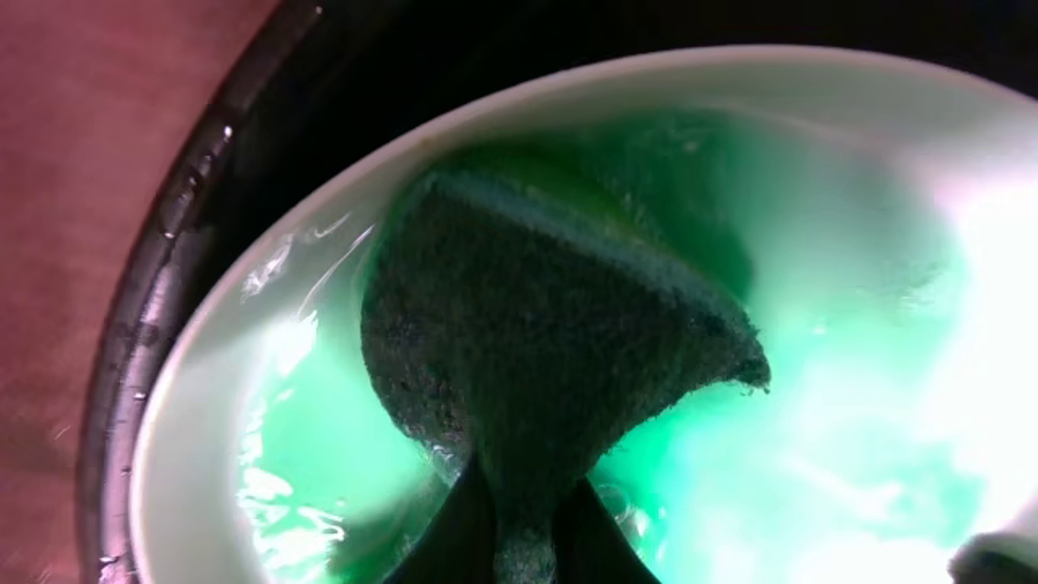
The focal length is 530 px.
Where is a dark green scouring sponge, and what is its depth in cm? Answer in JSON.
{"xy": [545, 326], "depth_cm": 8.3}
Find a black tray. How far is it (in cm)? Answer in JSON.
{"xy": [354, 67], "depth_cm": 8.2}
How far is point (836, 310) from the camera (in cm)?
10.6
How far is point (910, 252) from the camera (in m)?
0.101
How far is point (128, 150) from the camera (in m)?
0.082
